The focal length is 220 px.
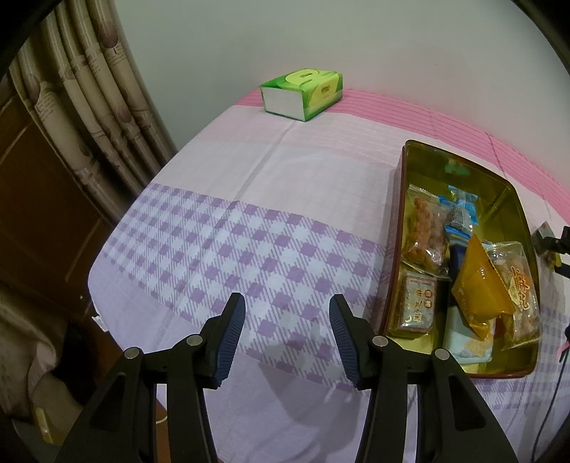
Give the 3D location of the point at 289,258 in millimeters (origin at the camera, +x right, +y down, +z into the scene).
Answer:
(4, 18, 199)

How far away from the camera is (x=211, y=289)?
0.19m

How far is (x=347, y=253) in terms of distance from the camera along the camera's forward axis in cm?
19.5

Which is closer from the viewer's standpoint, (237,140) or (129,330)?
(129,330)

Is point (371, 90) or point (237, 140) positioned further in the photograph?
point (371, 90)

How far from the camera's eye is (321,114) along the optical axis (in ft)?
1.11

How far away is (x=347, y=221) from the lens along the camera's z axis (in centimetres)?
21.4

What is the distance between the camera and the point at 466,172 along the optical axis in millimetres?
195

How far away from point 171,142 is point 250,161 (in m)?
0.80

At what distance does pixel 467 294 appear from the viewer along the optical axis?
0.376 feet

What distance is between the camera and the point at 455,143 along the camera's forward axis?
0.28 metres

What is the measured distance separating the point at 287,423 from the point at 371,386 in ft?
0.37

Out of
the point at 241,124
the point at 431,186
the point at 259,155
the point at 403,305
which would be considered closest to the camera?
the point at 403,305

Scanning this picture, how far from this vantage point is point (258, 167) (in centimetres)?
27.3

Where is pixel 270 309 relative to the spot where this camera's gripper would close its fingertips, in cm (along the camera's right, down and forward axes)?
(-1.2, 2.4, 4.5)

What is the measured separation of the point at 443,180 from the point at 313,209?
0.18m

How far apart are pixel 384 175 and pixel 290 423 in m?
0.28

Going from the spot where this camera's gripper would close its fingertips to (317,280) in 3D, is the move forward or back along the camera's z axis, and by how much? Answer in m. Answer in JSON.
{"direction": "forward", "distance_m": 0.055}

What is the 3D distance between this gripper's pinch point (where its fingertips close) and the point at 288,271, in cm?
6.2

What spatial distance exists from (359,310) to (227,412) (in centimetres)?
14.0

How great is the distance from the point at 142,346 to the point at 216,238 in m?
0.14

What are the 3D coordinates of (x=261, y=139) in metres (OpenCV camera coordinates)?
(-0.036, -0.152, 0.309)

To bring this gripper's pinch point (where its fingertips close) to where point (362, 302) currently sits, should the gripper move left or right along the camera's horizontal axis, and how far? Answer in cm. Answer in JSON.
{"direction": "right", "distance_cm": 6.5}

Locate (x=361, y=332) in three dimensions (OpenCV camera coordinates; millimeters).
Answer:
(31, 38, 81)

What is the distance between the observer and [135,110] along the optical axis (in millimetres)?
600

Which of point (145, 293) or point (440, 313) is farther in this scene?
point (145, 293)

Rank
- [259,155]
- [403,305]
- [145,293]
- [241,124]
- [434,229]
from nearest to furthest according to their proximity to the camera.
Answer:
[403,305] < [434,229] < [145,293] < [259,155] < [241,124]
